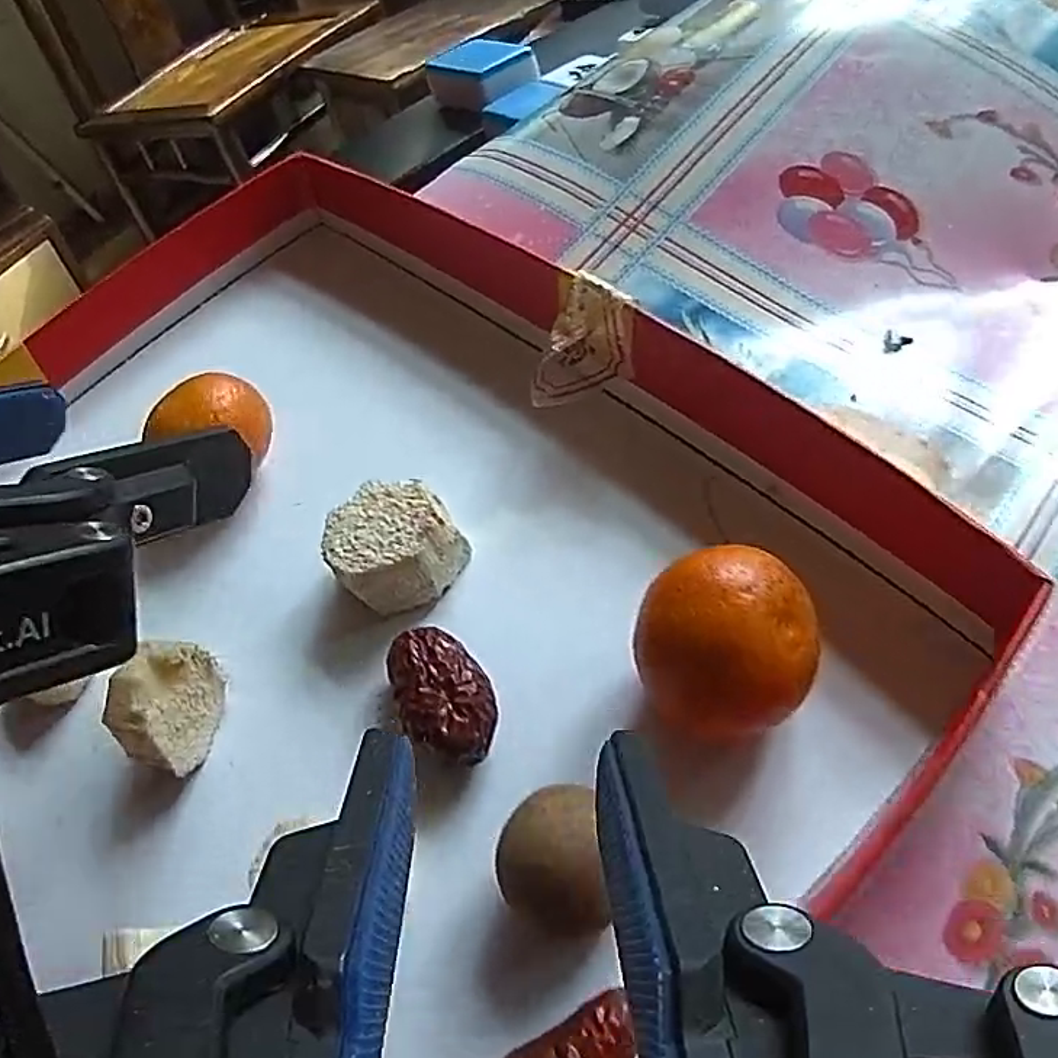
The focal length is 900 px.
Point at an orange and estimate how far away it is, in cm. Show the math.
Pixel: (729, 640)
Edges: (703, 548), (749, 733)
Span in the image = sqrt((749 - 703)^2 + (733 - 548)^2) = 191 px
Real span ≈ 3.3 cm
Distance = focal length * real span / span in the image = 900 * 3.3 / 191 = 15.5 cm
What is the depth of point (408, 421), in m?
0.230
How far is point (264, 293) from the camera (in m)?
0.280
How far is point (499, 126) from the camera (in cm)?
31.9
